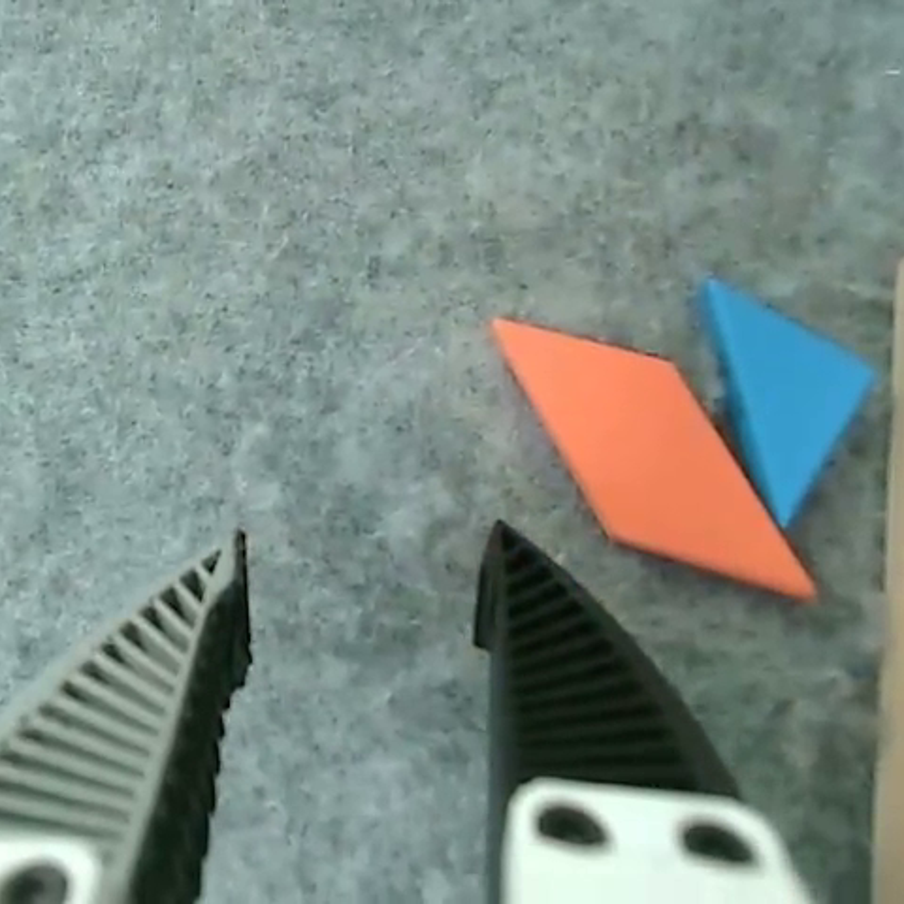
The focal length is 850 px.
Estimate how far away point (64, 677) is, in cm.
9.6
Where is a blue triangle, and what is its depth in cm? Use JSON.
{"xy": [797, 387], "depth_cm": 15.6}
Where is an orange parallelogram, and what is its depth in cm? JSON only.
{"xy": [663, 484], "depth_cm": 15.7}
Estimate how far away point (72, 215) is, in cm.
19.7
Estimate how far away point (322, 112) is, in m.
0.19
